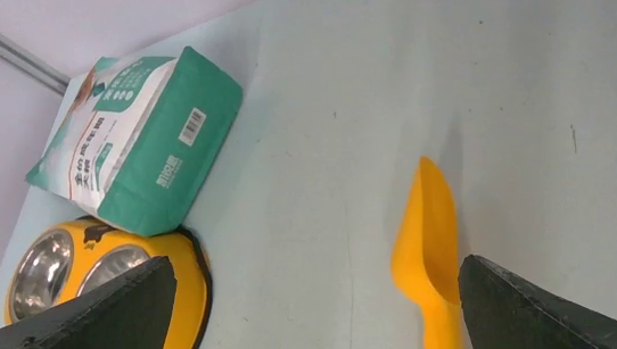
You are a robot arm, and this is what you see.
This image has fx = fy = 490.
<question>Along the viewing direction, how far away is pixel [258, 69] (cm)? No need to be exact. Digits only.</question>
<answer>65</answer>
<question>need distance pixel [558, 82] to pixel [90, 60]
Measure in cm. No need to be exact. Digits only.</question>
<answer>82</answer>
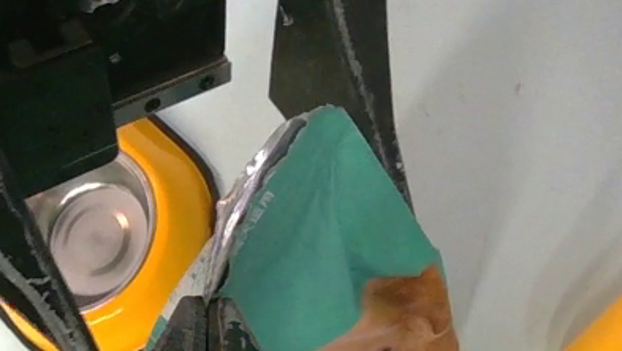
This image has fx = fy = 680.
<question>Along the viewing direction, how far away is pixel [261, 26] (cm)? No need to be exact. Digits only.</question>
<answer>60</answer>
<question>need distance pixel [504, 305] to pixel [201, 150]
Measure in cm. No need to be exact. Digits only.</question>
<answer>26</answer>
